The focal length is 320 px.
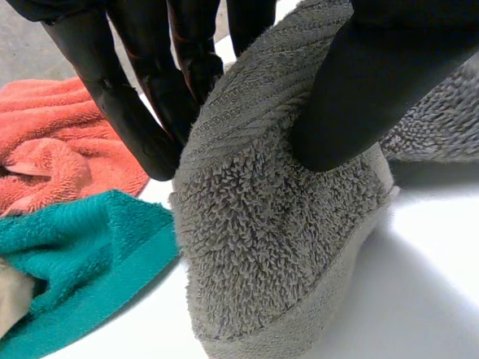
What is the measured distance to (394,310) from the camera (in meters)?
0.118

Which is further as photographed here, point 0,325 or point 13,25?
point 13,25

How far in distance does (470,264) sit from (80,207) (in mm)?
211

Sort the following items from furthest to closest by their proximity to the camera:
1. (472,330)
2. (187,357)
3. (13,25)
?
(13,25), (187,357), (472,330)

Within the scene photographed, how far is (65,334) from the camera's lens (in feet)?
0.617

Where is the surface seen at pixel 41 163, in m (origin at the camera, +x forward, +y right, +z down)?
(0.250, -0.156, -0.012)

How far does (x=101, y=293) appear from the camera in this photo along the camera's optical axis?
178 mm

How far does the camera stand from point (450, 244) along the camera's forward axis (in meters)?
0.126

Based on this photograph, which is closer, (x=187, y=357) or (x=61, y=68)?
(x=187, y=357)

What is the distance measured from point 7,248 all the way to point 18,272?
0.076 ft

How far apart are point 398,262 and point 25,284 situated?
23.5 cm

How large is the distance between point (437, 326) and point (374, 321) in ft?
0.065

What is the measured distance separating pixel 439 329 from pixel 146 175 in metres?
0.239

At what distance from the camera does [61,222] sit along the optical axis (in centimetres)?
20.8

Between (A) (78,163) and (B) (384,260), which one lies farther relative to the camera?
(A) (78,163)

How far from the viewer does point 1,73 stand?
519 millimetres

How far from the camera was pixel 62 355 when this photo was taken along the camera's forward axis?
177 millimetres

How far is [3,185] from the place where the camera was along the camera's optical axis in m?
0.251

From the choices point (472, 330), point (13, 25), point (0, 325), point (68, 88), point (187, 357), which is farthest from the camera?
point (13, 25)

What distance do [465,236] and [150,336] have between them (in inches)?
5.95

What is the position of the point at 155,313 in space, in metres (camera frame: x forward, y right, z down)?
(0.169, -0.045, 0.072)

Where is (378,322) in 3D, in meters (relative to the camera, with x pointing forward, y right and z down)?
(0.117, 0.051, 0.053)

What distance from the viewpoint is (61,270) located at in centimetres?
20.3
